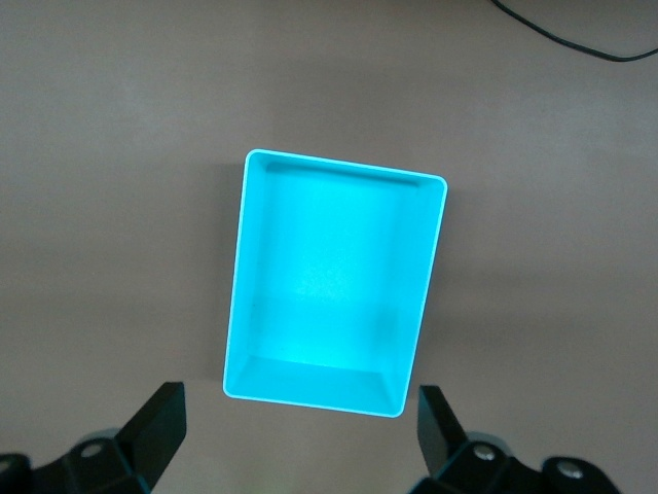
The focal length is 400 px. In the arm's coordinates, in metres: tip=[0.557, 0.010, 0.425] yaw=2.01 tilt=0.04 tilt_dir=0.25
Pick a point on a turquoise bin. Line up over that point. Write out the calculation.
Turquoise bin: pixel (339, 236)
Going straight down, the gripper lands at: (323, 244)
Gap right in the image ~ 0.023 m
Gap up in the image ~ 0.011 m
Image right, in the arm's axes = (cos(yaw), sin(yaw)) = (cos(2.01), sin(2.01)) = (-0.425, 0.905)
Image up, in the arm's axes = (-sin(yaw), cos(yaw)) = (-0.905, -0.425)
Move = gap right * image right + gap up * image up = 0.023 * (-0.425, 0.905) + 0.011 * (-0.905, -0.425) = (-0.020, 0.016) m
Target = tip + move = (0.557, 0.010) + (-0.020, 0.016) = (0.537, 0.026) m
Length of the move = sqrt((-0.020)**2 + 0.016**2) = 0.026 m
Lined up already (within 0.02 m)? 0.026 >= 0.02, so no
